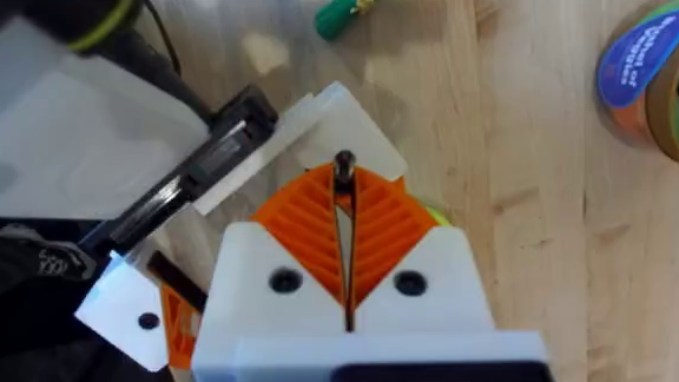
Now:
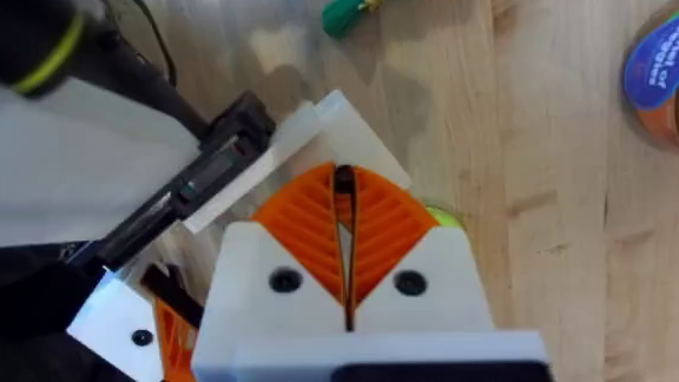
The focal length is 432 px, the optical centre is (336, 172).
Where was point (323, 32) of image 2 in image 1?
[316, 35]
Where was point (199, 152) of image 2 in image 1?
[208, 136]
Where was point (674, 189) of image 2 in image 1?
[648, 185]
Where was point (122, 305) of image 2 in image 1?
[129, 288]
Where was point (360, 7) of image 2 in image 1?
[352, 11]
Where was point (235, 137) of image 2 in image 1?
[242, 122]
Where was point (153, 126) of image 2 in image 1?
[168, 109]
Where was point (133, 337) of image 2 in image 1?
[140, 320]
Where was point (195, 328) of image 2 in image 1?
[198, 313]
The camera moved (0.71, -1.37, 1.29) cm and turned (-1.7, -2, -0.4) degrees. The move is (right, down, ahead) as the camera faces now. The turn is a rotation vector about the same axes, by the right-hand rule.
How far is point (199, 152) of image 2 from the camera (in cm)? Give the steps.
Match in image 1: (208, 136)
Lens distortion: small
Corrected for the turn = (208, 136) rotated by (1.7, 2, 0.4) degrees = (224, 123)
Parallax in y = 123 - 152 = -29 px
Pixels from centre = 123 - 172 = -49 px
Depth = (focal length · move down - pixels from centre · move ahead) / parallax = (432 · (-1.37) - (-49) · 1.29) / (-29) = (-591.84 - (-63.21)) / (-29) = -528.63 / (-29) = 18.2 cm
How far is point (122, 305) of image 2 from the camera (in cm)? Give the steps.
Match in image 1: (129, 288)
Lens distortion: small
Corrected for the turn = (129, 288) rotated by (1.7, 2, 0.4) degrees = (148, 271)
Parallax in y = 271 - 305 = -34 px
Pixels from centre = 271 - 172 = 99 px
Depth = (focal length · move down - pixels from centre · move ahead) / parallax = (432 · (-1.37) - 99 · 1.29) / (-34) = (-591.84 - 127.71) / (-34) = -719.55 / (-34) = 21.2 cm
